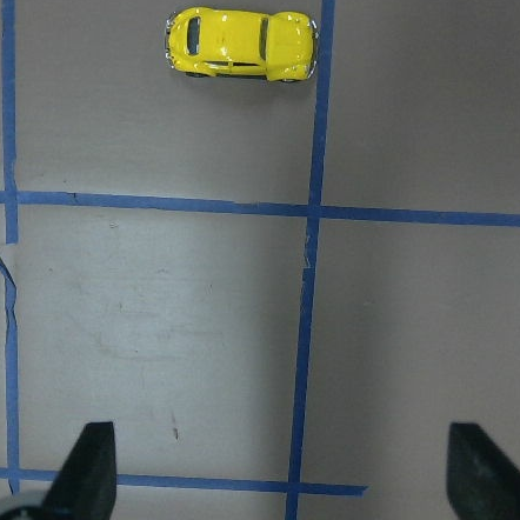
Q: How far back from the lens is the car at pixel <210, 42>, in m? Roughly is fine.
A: 0.39 m
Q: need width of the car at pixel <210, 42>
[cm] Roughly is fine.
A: 5 cm
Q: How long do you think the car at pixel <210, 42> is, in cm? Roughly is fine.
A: 11 cm
